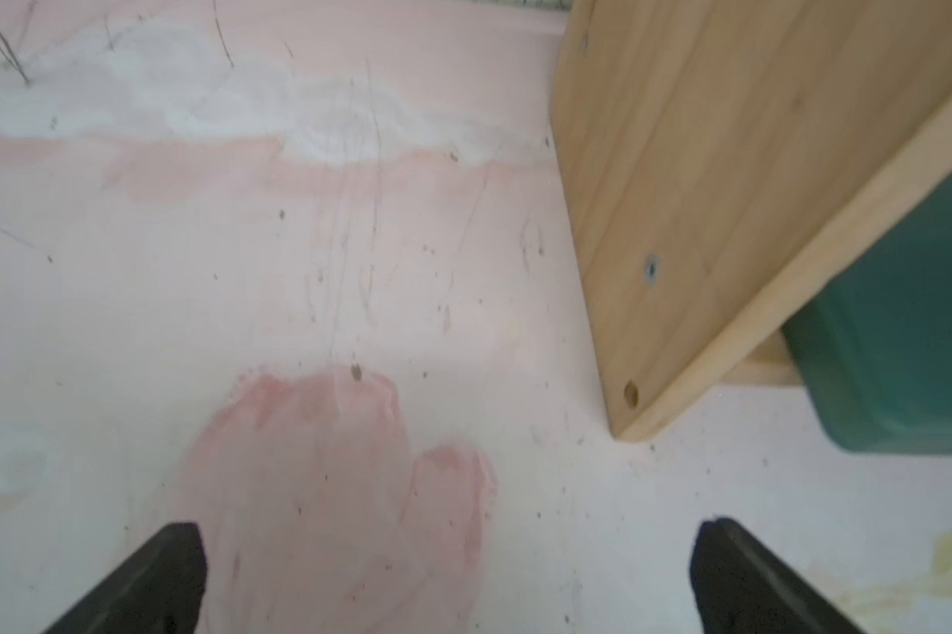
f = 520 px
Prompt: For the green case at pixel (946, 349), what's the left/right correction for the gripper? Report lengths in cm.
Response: right: 12.7

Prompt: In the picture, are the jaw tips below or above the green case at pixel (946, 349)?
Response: below

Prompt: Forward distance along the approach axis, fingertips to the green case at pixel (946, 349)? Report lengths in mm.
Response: 46

